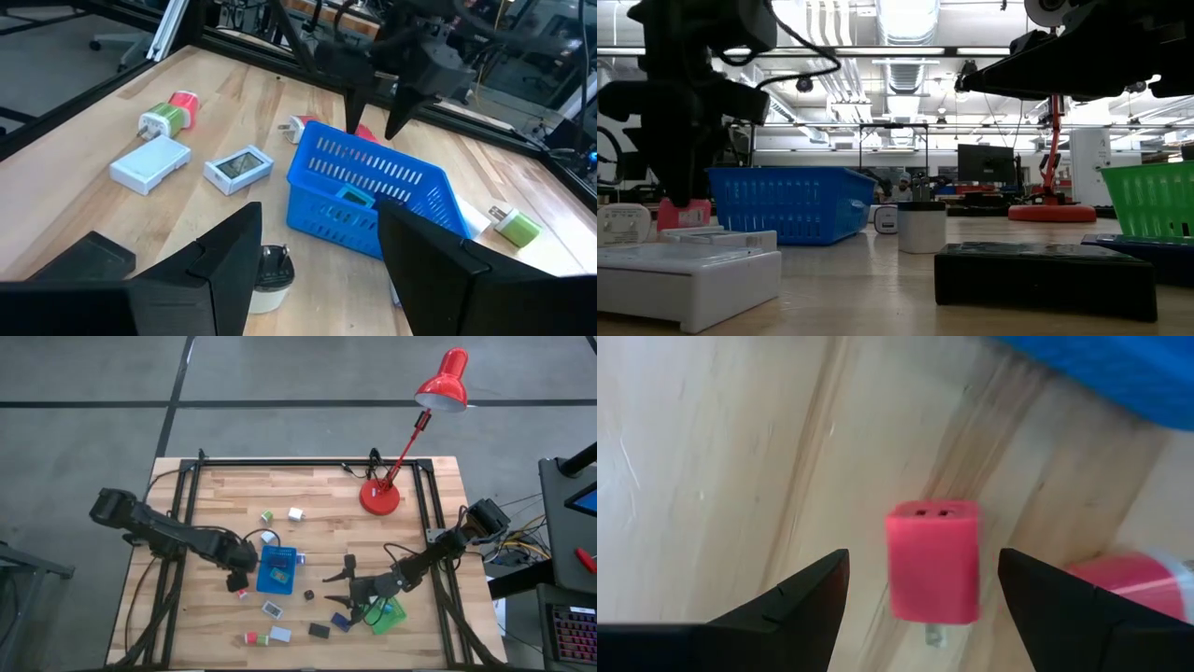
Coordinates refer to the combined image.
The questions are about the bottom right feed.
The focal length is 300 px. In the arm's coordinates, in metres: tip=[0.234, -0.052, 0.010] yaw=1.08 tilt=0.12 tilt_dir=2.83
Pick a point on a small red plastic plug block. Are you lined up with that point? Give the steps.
Small red plastic plug block: pixel (934, 560)
Going straight down, the gripper lands at: (925, 559)
Gap right in the image ≈ 0.003 m
Gap up in the image ≈ 0.001 m
Image right, in the arm's axes = (cos(yaw), sin(yaw)) = (cos(1.08), sin(1.08)) = (0.471, 0.882)
Image up, in the arm's axes = (-sin(yaw), cos(yaw)) = (-0.882, 0.471)
Move = gap right * image right + gap up * image up = 0.003 * (0.471, 0.882) + 0.001 * (-0.882, 0.471) = (0.001, 0.003) m
Target = tip + move = (0.234, -0.052) + (0.001, 0.003) = (0.235, -0.049) m
Distance to move = sqrt(0.001^2 + 0.003^2) = 0.003 m
Lined up (within 0.02 m)? 0.003 < 0.02, so yes
